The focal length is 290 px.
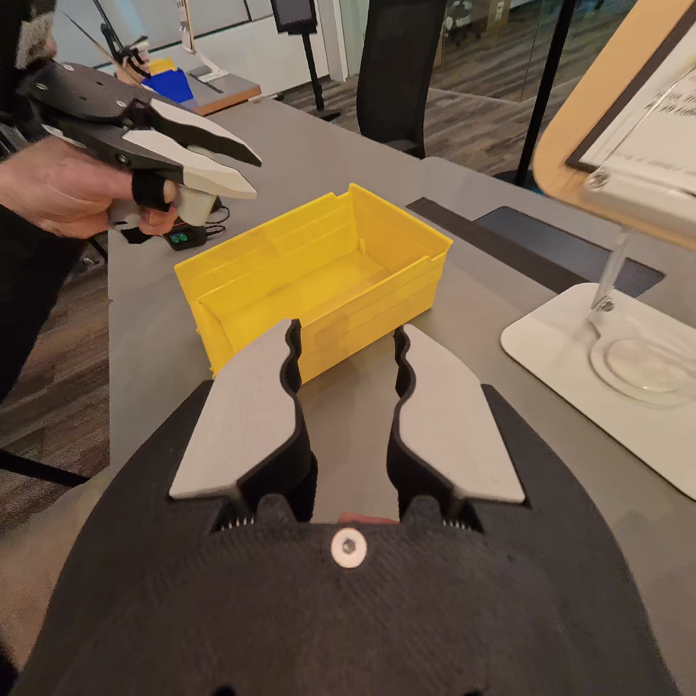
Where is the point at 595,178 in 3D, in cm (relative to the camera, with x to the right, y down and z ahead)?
(17.8, -12.2, 21.1)

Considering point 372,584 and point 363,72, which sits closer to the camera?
point 372,584

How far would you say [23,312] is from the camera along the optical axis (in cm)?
27.6

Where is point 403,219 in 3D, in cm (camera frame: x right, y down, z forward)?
(7.0, -16.1, 36.5)

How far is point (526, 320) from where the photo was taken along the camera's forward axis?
35.7 centimetres

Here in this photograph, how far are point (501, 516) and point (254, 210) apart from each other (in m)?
0.769

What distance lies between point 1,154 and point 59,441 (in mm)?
1207

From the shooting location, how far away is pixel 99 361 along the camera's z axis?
147.9 cm

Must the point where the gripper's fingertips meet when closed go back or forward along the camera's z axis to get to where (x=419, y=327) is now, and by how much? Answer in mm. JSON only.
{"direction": "forward", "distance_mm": 240}

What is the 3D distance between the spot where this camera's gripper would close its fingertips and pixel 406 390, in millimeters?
58

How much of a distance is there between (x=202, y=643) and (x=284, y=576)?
1.2 centimetres

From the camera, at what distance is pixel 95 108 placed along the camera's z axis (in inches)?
8.00

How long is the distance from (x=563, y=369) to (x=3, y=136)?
2037 millimetres

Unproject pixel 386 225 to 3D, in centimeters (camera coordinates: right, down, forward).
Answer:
(5.3, -16.9, 40.2)

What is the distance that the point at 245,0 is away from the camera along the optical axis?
3467 mm

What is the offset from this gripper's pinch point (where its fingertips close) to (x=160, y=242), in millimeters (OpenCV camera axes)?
(-435, -235, 535)

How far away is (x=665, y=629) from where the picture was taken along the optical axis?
19.4 cm

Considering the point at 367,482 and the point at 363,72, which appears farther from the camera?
the point at 363,72

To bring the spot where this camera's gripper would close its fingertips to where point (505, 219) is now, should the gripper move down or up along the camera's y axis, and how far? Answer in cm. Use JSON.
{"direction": "up", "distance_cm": 20.7}

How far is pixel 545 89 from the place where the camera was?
1.317m

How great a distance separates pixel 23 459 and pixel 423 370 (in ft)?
2.847

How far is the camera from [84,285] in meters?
1.966

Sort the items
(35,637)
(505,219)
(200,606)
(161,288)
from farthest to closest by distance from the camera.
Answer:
(161,288) > (505,219) > (35,637) > (200,606)

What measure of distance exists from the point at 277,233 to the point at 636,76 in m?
0.374

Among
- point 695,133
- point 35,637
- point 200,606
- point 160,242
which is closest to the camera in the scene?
point 200,606

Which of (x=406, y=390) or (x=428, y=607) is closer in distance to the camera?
(x=428, y=607)

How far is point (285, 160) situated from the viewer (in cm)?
84.6
